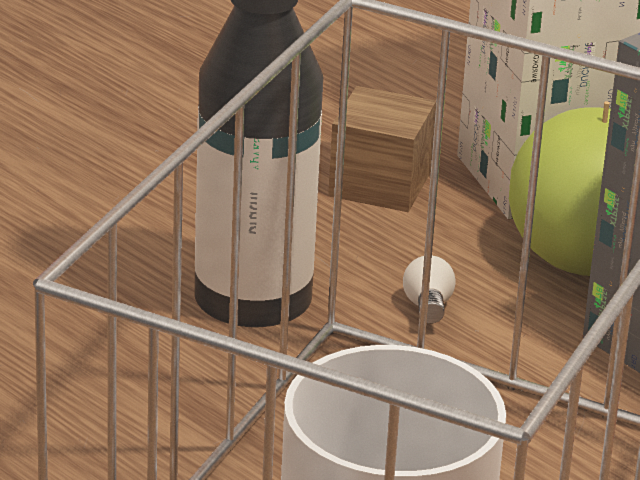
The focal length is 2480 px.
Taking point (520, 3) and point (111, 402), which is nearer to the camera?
point (111, 402)

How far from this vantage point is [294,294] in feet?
3.770

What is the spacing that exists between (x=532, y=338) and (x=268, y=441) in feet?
1.077

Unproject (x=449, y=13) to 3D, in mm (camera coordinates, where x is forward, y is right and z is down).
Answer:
(1430, 75, -131)

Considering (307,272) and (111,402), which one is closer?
(111,402)

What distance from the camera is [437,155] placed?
3.523ft

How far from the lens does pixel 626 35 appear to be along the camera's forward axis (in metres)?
1.205

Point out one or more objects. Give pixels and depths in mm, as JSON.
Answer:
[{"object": "cube", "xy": [384, 148], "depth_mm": 1227}]

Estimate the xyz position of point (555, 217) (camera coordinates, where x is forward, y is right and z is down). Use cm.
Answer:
(115.9, 11.0, -1.1)

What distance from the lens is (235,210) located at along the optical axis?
1.004 meters

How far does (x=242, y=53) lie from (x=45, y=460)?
254mm

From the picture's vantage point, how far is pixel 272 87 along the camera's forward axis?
1.087 m

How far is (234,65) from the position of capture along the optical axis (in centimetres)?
108.8

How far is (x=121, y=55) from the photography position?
4.491 feet

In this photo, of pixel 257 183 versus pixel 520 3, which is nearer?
pixel 257 183

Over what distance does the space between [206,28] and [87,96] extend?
4.08 inches

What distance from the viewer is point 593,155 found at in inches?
45.49

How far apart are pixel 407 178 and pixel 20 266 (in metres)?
0.197
